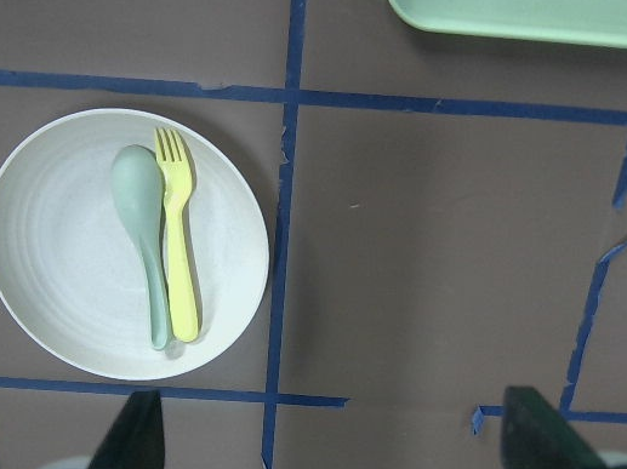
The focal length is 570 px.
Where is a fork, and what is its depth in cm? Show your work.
Position in the image: (171, 150)
Edge pixels: (171, 130), (189, 341)
Size in the image = sqrt((189 - 171)^2 + (341 - 130)^2) = 212 px
True size ≈ 15.4 cm
Depth = focal length * true size / size in the image = 570 * 15.4 / 212 = 41.4 cm
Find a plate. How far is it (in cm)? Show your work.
Position in the image: (66, 269)
Edge pixels: (23, 141), (227, 346)
Size in the image = sqrt((227 - 23)^2 + (346 - 141)^2) = 289 px
True size ≈ 19.8 cm
Depth = focal length * true size / size in the image = 570 * 19.8 / 289 = 39.1 cm
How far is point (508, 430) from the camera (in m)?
0.140
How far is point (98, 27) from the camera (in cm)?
37.1
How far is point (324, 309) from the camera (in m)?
0.436
